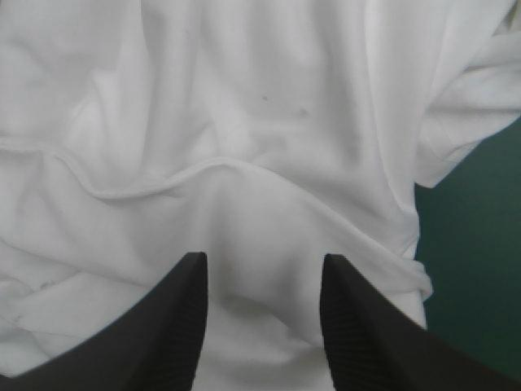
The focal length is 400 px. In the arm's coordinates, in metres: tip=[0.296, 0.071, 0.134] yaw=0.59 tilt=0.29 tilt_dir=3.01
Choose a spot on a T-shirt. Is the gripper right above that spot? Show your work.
T-shirt: pixel (261, 134)
Going straight down, the gripper lands at: (287, 234)
Error right in the image ~ -0.014 m
Error up in the image ~ 0.041 m
Image right, in the arm's axes = (cos(yaw), sin(yaw)) = (cos(0.59), sin(0.59)) = (0.831, 0.556)
Image up, in the arm's axes = (-sin(yaw), cos(yaw)) = (-0.556, 0.831)
Move = error right * image right + error up * image up = -0.014 * (0.831, 0.556) + 0.041 * (-0.556, 0.831) = (-0.034, 0.026) m
Target = tip + move = (0.296, 0.071) + (-0.034, 0.026) = (0.262, 0.097) m
Distance to move = sqrt((-0.034)**2 + 0.026**2) = 0.043 m
Lined up (within 0.02 m)? 0.043 >= 0.02, so no
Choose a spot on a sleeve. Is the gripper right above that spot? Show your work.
Sleeve: pixel (480, 102)
Going straight down, the gripper lands at: (287, 234)
Error right in the image ~ 0.069 m
Error up in the image ~ 0.056 m
Image right, in the arm's axes = (cos(yaw), sin(yaw)) = (cos(0.59), sin(0.59)) = (0.831, 0.556)
Image up, in the arm's axes = (-sin(yaw), cos(yaw)) = (-0.556, 0.831)
Move = error right * image right + error up * image up = 0.069 * (0.831, 0.556) + 0.056 * (-0.556, 0.831) = (0.026, 0.085) m
Target = tip + move = (0.296, 0.071) + (0.026, 0.085) = (0.322, 0.156) m
Distance to move = sqrt(0.026**2 + 0.085**2) = 0.089 m
Lined up (within 0.02 m)? 0.089 >= 0.02, so no
